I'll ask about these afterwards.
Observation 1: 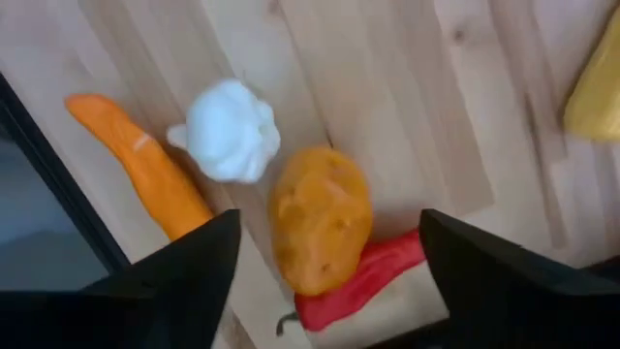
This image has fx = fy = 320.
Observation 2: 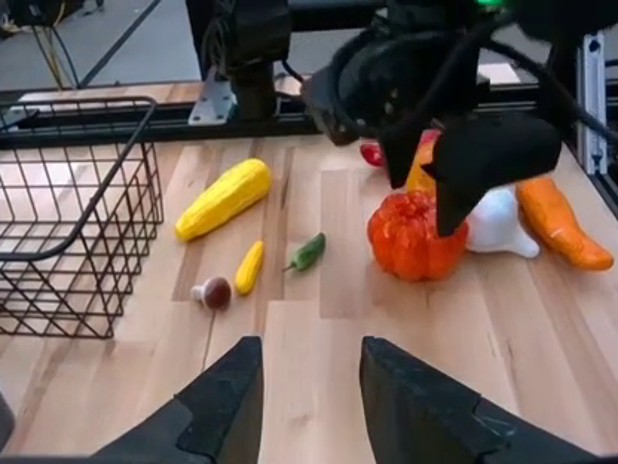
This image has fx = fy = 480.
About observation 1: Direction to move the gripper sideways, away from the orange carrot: right.
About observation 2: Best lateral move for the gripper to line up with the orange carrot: right.
